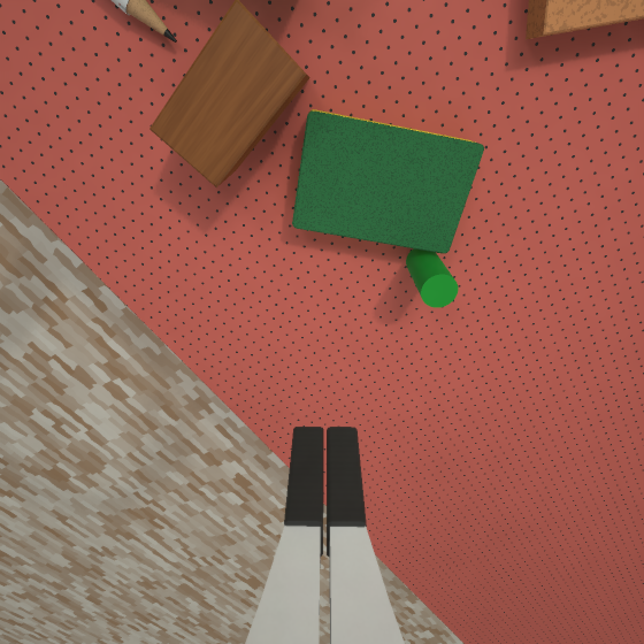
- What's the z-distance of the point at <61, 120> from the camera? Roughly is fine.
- Roughly 27cm
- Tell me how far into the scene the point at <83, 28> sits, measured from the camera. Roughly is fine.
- Roughly 24cm
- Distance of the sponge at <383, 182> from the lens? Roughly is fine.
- Roughly 26cm
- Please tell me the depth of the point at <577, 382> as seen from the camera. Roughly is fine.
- Roughly 37cm
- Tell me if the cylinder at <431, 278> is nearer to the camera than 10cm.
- No
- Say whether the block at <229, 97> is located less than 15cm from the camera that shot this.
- No
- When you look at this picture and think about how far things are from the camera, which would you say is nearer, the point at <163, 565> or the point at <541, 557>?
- The point at <541, 557>
